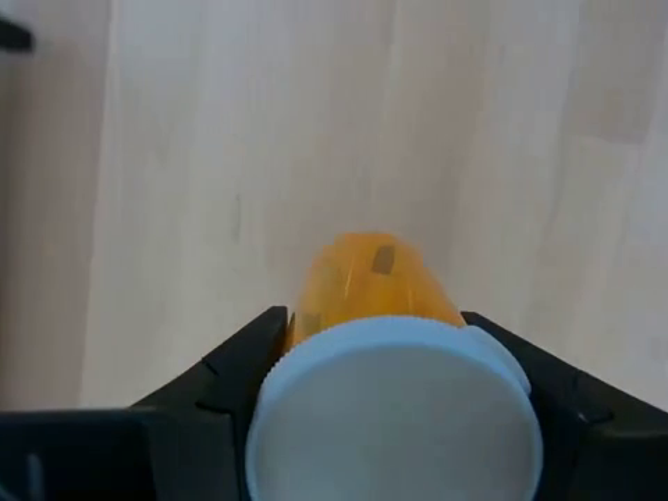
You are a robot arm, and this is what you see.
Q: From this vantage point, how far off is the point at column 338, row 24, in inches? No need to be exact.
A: 9 in
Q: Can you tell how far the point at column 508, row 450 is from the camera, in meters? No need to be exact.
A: 0.06 m
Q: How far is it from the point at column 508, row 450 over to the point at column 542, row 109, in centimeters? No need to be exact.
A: 22 cm
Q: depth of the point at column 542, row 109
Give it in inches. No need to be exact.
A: 9 in
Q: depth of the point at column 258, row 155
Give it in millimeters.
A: 235 mm
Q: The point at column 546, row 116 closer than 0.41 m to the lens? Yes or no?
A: yes
